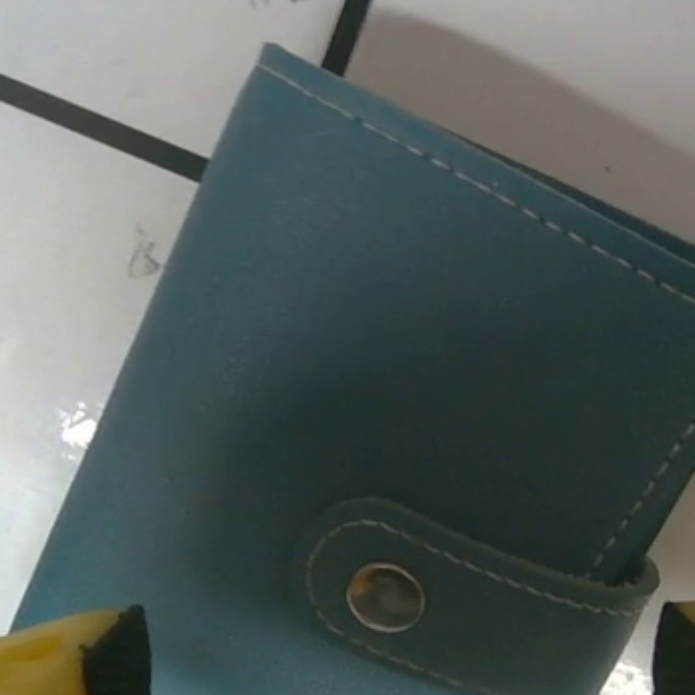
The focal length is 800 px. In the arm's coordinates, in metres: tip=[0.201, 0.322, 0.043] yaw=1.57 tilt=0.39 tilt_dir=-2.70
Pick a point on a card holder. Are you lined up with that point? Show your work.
Card holder: pixel (424, 470)
Going straight down, the gripper lands at: (410, 616)
Offset right in the image ~ 0.002 m
Offset up in the image ~ 0.019 m
Image right, in the arm's axes = (cos(yaw), sin(yaw)) = (cos(1.57), sin(1.57)) = (0.001, 1.000)
Image up, in the arm's axes = (-sin(yaw), cos(yaw)) = (-1.000, 0.001)
Move = offset right * image right + offset up * image up = 0.002 * (0.001, 1.000) + 0.019 * (-1.000, 0.001) = (-0.019, 0.002) m
New position = tip + move = (0.201, 0.322) + (-0.019, 0.002) = (0.182, 0.324) m
Distance to move = sqrt((-0.019)**2 + 0.002**2) = 0.019 m
Lined up (within 0.02 m)? 0.019 < 0.02, so yes
